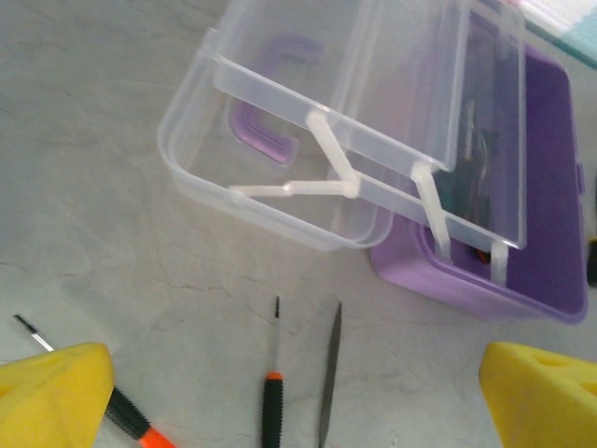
If we only count the gripper's forward direction, how far is the small screwdriver at (274,380) from the fingertips?
9.9 cm

What vertical jog, in the gripper frame, puts the fingertips in line with the small screwdriver at (274,380)?
down: 12.0 cm

Please report the left/right offset of the purple case at (546,285) from the gripper.
right: 20.2 cm

How far do I shift left or right to line up with the small screwdriver at (274,380)?
left: 1.2 cm

How much more forward travel do the fingers need to be level with the purple case at (546,285)?
17.1 cm

